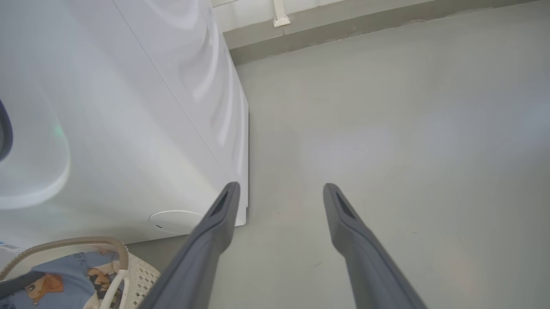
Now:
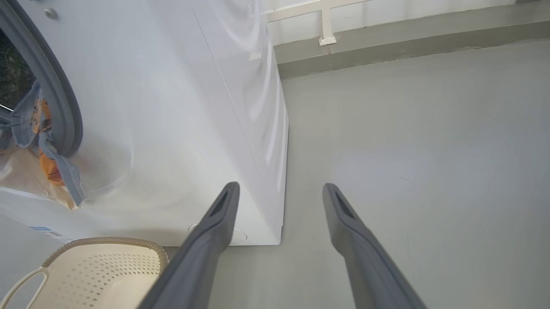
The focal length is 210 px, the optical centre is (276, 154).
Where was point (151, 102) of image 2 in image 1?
[71, 84]
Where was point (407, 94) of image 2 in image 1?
[359, 70]
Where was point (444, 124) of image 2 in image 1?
[392, 95]
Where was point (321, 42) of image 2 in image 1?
[275, 23]
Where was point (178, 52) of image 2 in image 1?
[88, 27]
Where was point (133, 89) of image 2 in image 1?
[50, 71]
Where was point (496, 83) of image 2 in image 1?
[438, 53]
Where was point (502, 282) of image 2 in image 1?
[445, 229]
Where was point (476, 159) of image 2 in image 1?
[420, 123]
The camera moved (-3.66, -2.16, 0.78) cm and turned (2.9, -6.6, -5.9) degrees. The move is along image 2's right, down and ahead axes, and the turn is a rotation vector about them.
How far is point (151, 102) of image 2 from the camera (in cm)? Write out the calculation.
Same point in image 1: (71, 84)
Lens distortion: too large to triangulate
Depth by eye ≈ 18.4 cm
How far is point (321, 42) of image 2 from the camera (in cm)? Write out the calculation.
Same point in image 1: (275, 23)
Lens distortion: small
Corrected for the turn = (275, 23) rotated by (-2.9, 6.6, 5.9) degrees = (312, 38)
Disparity in x = 312 - 321 = -9 px, too small to triangulate
Depth by eye ≈ 87.6 cm
